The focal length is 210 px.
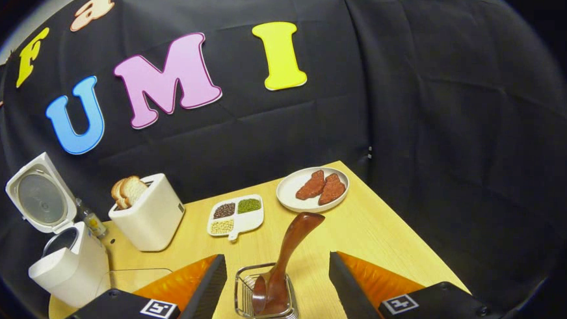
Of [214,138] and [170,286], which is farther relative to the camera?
[214,138]

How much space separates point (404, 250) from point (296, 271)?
0.658ft

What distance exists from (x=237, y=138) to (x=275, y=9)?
58.9cm

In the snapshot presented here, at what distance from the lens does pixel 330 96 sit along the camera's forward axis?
75.9 cm

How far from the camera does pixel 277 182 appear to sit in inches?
25.11

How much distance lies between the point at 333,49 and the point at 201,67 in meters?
0.50

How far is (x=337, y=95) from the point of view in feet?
2.51

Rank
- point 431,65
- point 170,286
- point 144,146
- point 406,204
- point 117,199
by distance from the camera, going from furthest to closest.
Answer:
point 406,204 → point 144,146 → point 431,65 → point 117,199 → point 170,286

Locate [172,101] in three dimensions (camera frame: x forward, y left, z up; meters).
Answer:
(0.621, 0.376, 0.229)

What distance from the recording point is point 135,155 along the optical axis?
0.64m

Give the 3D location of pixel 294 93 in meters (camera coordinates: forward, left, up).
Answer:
(0.719, -0.040, 0.270)

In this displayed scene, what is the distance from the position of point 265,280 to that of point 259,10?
878 millimetres

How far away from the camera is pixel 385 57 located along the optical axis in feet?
2.11

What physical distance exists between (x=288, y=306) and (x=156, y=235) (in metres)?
0.41

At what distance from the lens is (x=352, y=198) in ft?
1.58

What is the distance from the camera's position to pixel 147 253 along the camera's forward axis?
435 mm

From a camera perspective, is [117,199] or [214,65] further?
[214,65]

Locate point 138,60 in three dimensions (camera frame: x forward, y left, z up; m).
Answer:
(0.526, 0.507, 0.406)

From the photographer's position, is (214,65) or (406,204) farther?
(406,204)

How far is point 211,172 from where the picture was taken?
0.74 metres

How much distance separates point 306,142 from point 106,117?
796 millimetres

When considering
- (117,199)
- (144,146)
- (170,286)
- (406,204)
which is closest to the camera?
(170,286)

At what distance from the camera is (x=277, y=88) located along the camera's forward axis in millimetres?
699
